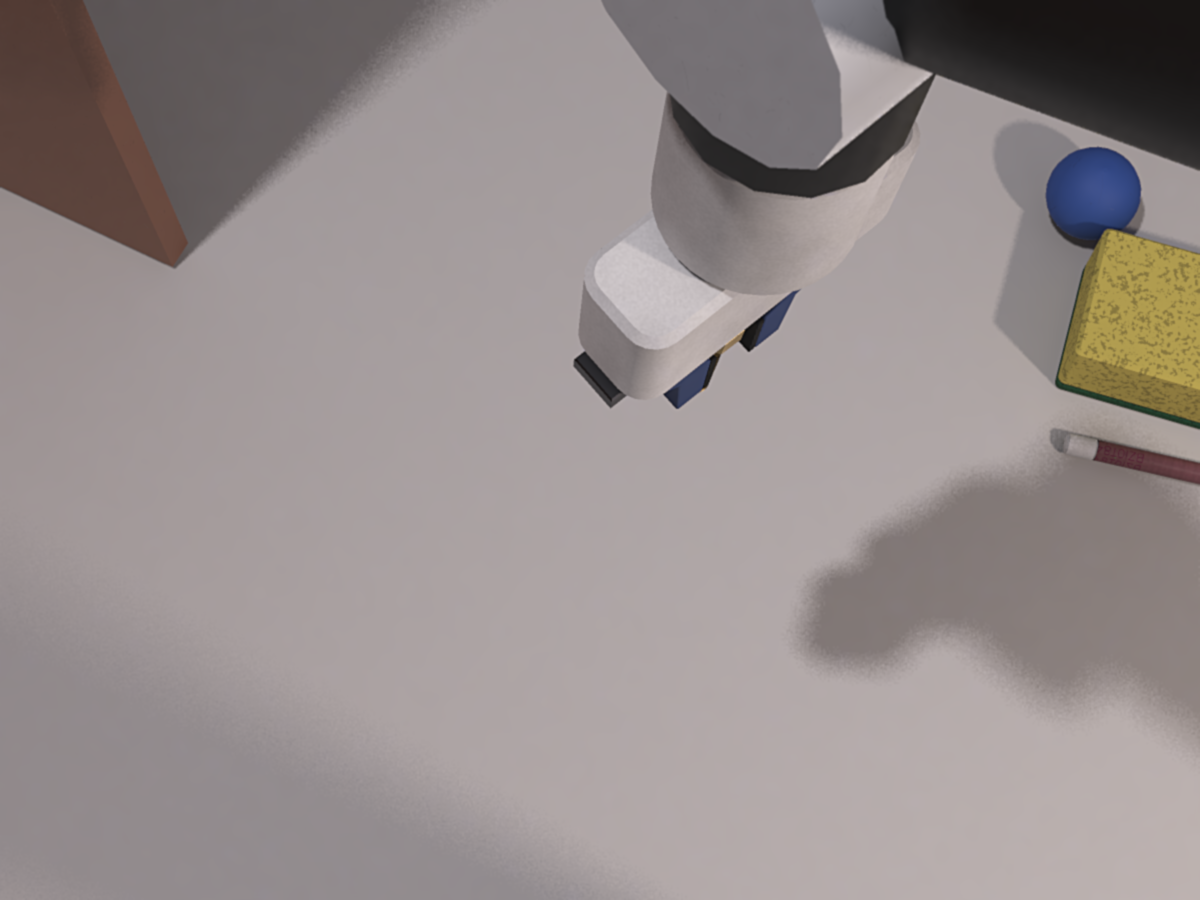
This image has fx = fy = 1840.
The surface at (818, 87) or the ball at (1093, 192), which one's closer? surface at (818, 87)
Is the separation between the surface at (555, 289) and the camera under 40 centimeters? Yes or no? No
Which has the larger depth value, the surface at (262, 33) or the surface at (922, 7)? surface at (262, 33)
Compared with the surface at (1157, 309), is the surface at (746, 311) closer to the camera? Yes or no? Yes
